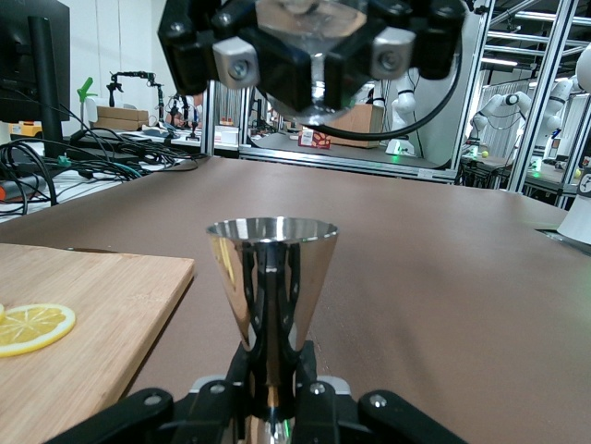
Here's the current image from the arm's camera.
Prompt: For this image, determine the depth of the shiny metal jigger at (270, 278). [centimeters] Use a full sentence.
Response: The estimated depth of the shiny metal jigger at (270, 278) from the camera is 11.1 cm.

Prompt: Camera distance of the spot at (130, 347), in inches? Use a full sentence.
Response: Measured from the camera, the spot at (130, 347) is 9.6 in away.

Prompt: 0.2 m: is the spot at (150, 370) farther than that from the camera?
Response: yes

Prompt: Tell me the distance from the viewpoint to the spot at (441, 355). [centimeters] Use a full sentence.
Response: The z-distance from the camera to the spot at (441, 355) is 30.2 cm.

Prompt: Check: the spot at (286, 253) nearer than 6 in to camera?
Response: yes

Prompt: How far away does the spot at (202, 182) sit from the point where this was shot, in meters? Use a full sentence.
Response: From the lens, the spot at (202, 182) is about 0.901 m away.

